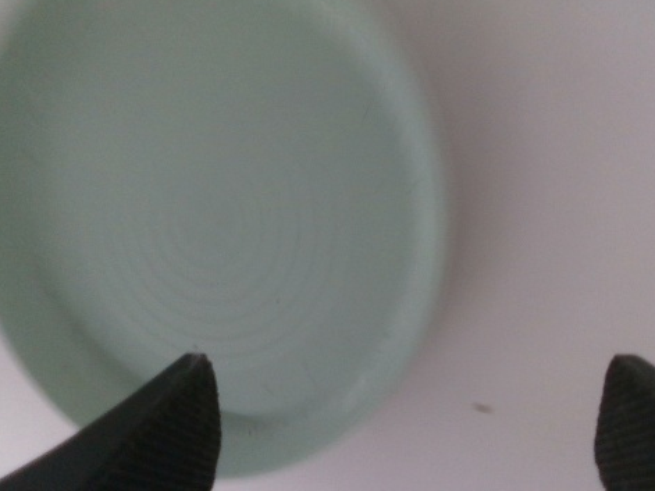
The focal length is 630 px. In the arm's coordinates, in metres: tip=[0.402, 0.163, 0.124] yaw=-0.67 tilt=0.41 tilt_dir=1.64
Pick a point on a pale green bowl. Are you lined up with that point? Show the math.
Pale green bowl: pixel (207, 178)
Spot straight below the gripper: (476, 319)
Gap right in the picture ≈ -0.103 m
Gap up in the picture ≈ 0.051 m
Picture right, in the arm's axes = (cos(yaw), sin(yaw)) = (cos(-0.67), sin(-0.67)) = (0.784, -0.621)
Picture up, in the arm's axes = (-sin(yaw), cos(yaw)) = (0.621, 0.784)
Move = gap right · picture right + gap up · picture up = -0.103 · (0.784, -0.621) + 0.051 · (0.621, 0.784) = (-0.049, 0.104) m
Target = tip + move = (0.402, 0.163) + (-0.049, 0.104) = (0.353, 0.267) m
Length of the move = √((-0.049)² + 0.104²) = 0.115 m
Lined up (within 0.02 m)? 0.115 ≥ 0.02, so no
